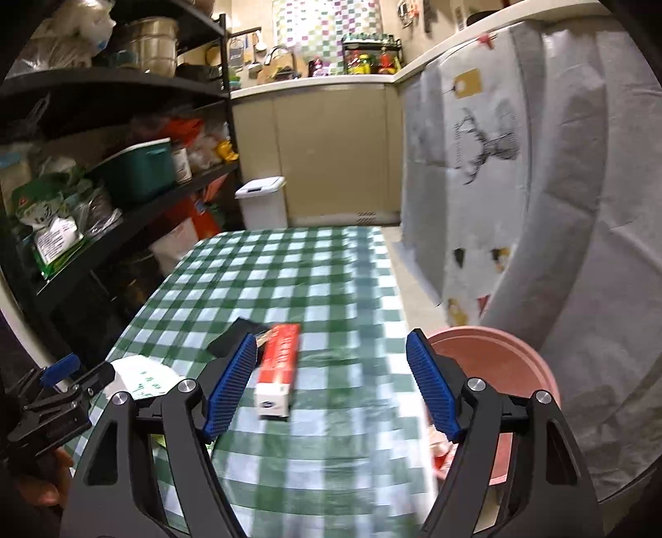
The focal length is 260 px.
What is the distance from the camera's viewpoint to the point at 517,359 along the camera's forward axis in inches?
11.94

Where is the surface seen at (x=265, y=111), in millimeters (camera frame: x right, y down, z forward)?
(-321, -787, 1039)

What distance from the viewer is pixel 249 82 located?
53.36 inches

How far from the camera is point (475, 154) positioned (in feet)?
1.512

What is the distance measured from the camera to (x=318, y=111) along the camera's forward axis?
1.054 metres

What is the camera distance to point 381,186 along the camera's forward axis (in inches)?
49.86

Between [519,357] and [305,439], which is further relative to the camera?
[519,357]

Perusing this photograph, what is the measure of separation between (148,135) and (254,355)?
0.939m

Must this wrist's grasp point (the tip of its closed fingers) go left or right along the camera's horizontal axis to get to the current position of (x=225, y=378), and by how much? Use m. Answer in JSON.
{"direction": "left", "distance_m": 0.039}

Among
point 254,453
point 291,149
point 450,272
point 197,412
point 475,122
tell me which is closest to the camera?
point 197,412

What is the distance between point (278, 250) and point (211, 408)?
0.505 meters

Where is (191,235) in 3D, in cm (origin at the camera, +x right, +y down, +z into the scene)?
(-49.1, -12.6, 79.5)

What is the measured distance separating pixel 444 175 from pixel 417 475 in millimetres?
714

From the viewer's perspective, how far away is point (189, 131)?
73.3 cm

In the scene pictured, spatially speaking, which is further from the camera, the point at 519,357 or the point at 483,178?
the point at 483,178

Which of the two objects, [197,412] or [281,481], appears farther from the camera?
[281,481]

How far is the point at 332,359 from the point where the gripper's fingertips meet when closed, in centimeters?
17.9

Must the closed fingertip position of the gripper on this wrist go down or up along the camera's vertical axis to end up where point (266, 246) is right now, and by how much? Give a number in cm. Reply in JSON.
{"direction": "up", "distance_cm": 9.5}

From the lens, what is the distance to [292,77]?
126.8 cm

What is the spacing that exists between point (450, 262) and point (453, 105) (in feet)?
1.465

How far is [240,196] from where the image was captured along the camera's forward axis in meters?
1.013

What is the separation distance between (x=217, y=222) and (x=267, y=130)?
20.27 inches

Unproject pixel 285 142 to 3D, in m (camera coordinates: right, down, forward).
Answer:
(-0.227, -0.639, 1.133)

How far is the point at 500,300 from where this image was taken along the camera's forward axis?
376 mm

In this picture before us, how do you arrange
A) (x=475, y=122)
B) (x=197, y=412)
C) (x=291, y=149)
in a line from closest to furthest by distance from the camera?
1. (x=197, y=412)
2. (x=475, y=122)
3. (x=291, y=149)

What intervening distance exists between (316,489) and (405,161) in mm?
1186

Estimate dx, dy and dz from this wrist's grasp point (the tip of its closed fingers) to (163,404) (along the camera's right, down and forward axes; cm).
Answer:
(-5.5, 0.6, -7.0)
